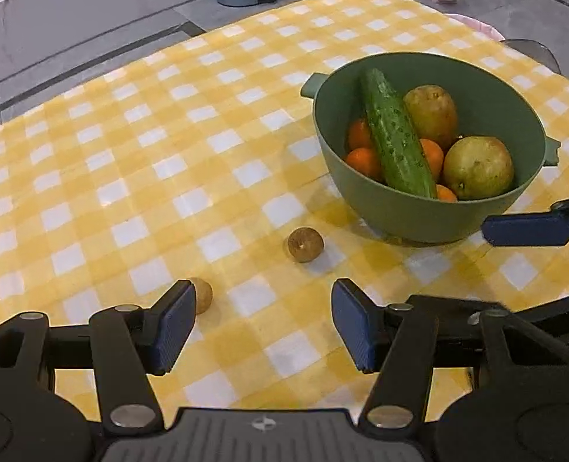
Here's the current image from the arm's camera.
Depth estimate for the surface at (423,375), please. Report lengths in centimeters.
The surface at (423,375) sits about 8 cm away.
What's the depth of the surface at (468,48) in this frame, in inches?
About 21 in.
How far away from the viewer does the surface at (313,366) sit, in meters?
The depth is 0.29 m.
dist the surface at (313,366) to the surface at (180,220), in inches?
~7 in
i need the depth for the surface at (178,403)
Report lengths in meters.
Somewhere near 0.28 m.
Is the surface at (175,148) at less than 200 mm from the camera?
no
